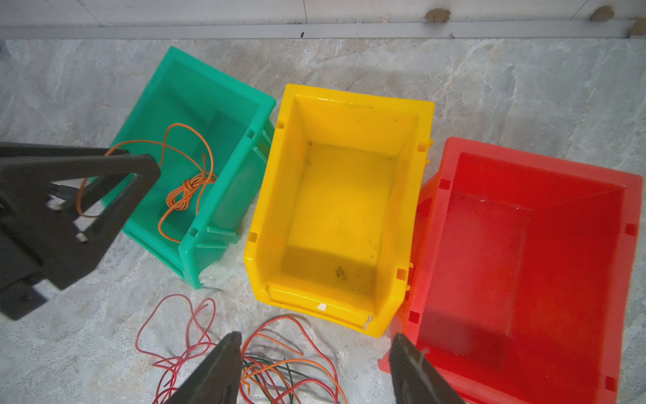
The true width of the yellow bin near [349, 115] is 12.3 centimetres.
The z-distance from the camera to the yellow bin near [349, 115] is 19.8 centimetres.
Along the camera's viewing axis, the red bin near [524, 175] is 16.9 centimetres out.
